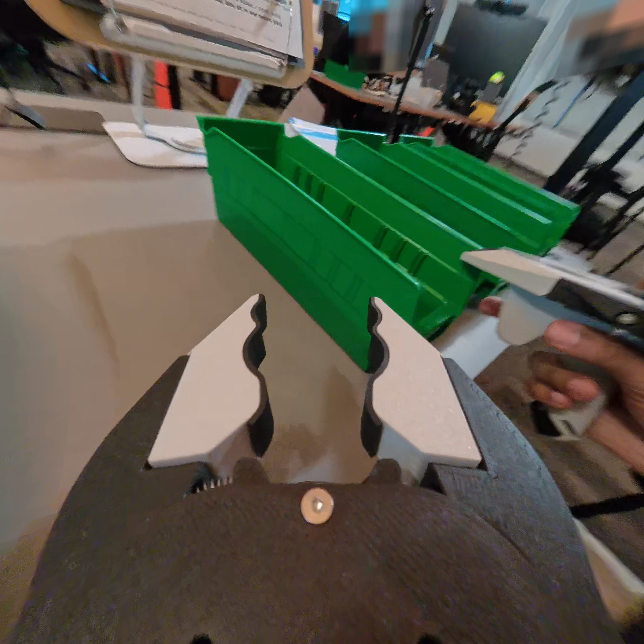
Need depth of the surface at (196, 544) from the camera.
a) 4.5 cm
b) 19.6 cm
c) 9.4 cm
d) 40.7 cm
=> a
What is the distance between the camera and the surface at (292, 403)?
a) 19.8 cm
b) 29.8 cm
=> a
For this image, determine the depth of the surface at (476, 61).
a) 235.6 cm
b) 482.7 cm
=> b
Judge whether the surface at (168, 386) lies more than 16 cm away from the camera.
a) No
b) Yes
=> a
How far is the surface at (469, 166) beyond the surface at (457, 191) as seen from the camera?
a) 6.3 cm
b) 11.2 cm
c) 3.5 cm
d) 20.0 cm
=> b
Tell me the distance between the surface at (476, 61) and the surface at (196, 544).
a) 324.9 cm
b) 1083.6 cm
c) 485.4 cm
d) 725.3 cm
=> d
